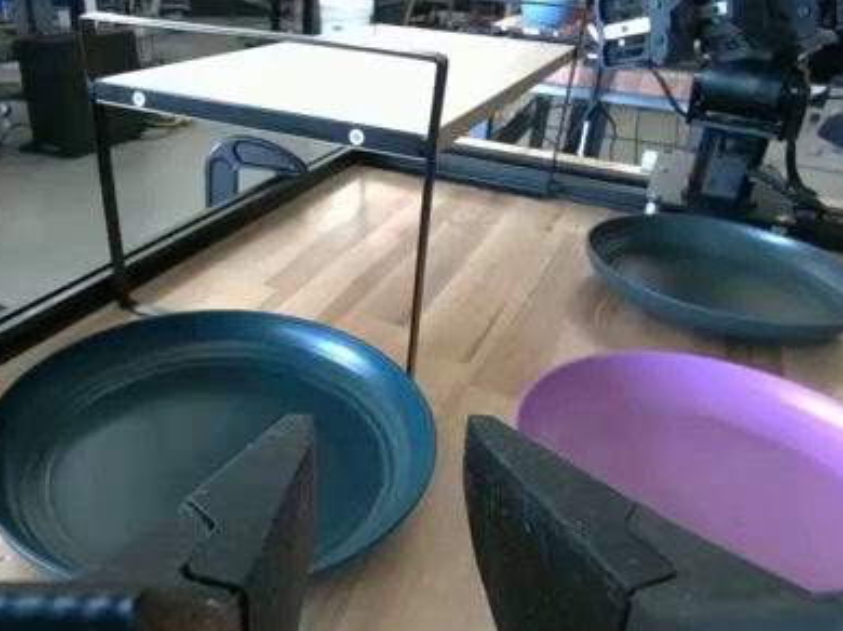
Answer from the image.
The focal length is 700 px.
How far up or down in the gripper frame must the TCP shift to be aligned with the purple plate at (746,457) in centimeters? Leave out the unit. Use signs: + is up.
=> -12.8
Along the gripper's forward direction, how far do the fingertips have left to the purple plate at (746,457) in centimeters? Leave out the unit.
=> 21.4
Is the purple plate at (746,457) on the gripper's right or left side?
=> right
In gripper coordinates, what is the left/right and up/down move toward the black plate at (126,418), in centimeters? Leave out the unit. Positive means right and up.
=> (-11.6, -10.8)
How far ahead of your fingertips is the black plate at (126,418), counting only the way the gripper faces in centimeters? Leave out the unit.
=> 21.7
